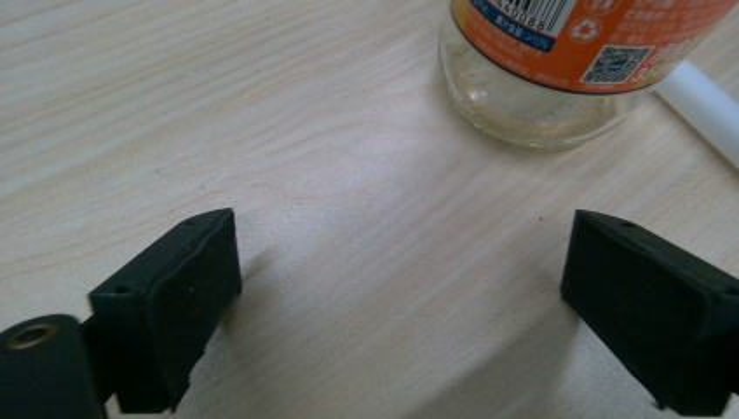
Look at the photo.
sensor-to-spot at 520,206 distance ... 4 inches
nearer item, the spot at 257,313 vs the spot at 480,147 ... The spot at 257,313
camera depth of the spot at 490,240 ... 4 inches
